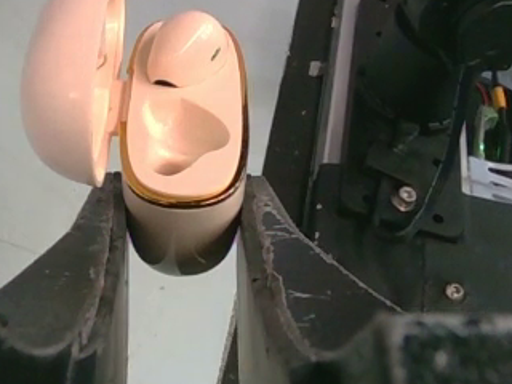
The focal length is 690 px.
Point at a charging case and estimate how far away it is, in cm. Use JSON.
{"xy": [178, 127], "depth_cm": 12.4}
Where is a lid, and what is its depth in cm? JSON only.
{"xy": [71, 72], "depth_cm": 11.1}
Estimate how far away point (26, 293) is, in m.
0.084
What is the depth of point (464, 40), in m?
0.334
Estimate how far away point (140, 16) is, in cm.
45.9
